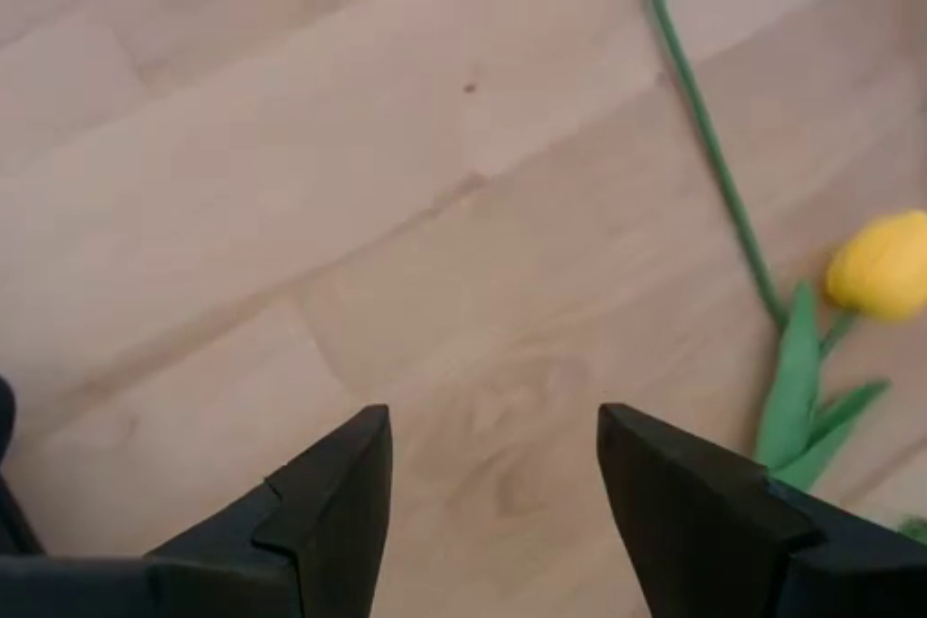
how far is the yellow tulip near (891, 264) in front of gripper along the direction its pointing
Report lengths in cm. 12.4
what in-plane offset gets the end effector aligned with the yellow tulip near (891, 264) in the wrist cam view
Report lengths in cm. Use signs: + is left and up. (-16.4, 0.4)
